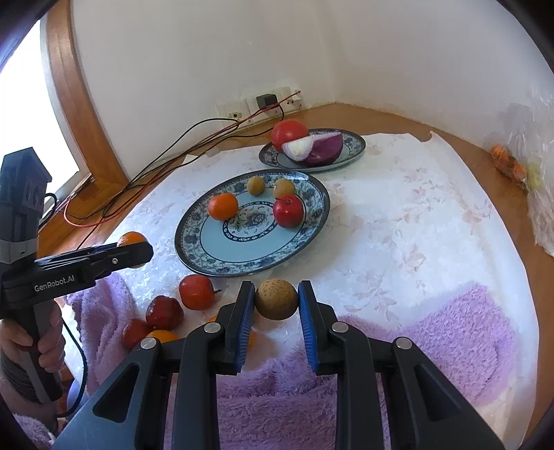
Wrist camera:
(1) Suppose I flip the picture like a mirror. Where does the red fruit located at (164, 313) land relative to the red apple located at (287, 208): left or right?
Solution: Right.
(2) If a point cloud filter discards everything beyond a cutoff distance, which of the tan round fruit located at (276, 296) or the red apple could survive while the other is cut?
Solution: The tan round fruit.
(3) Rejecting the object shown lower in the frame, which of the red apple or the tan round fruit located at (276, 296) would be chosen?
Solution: The red apple.
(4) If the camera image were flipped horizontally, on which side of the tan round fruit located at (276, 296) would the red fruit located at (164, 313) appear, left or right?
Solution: Right.
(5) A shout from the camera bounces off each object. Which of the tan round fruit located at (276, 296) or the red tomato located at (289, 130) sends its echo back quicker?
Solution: The tan round fruit.
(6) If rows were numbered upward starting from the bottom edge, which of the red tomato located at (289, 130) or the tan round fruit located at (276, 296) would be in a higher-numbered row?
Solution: The red tomato.
